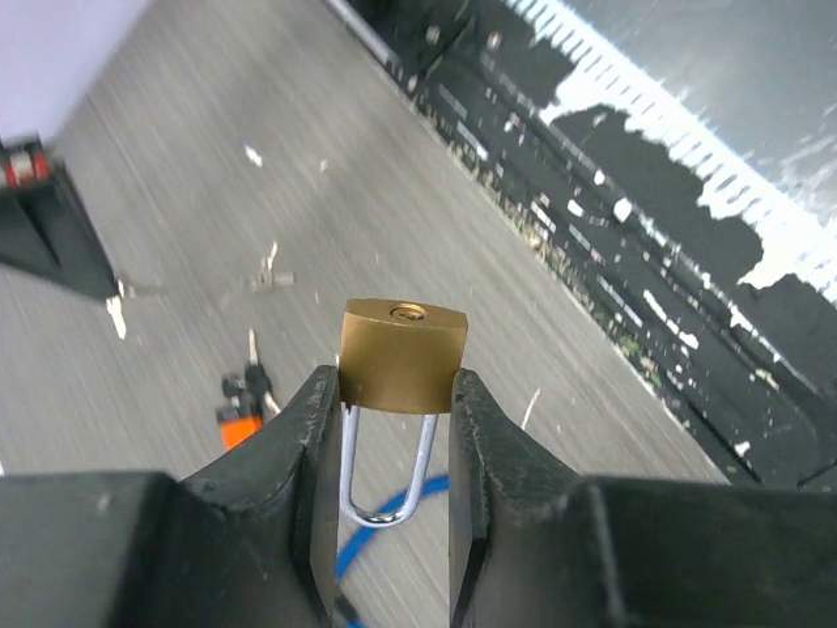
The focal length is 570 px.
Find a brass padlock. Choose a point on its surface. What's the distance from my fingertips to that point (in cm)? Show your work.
Where the fingertips would meet: pixel (389, 385), depth ~ 14.9 cm
Brass padlock: pixel (404, 336), depth ~ 13.0 cm
Forward = object depth - fingertip depth = 13.0 - 14.9 = -1.9 cm
Right of the fingertips ~ 0.4 cm
Down from the fingertips ~ -1.3 cm
Distance = sqrt(forward**2 + right**2 + down**2) = sqrt((-1.9)**2 + 0.4**2 + (-1.3)**2) = 2.3 cm
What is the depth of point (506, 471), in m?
0.08
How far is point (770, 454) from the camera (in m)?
0.35
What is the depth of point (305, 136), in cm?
54.6
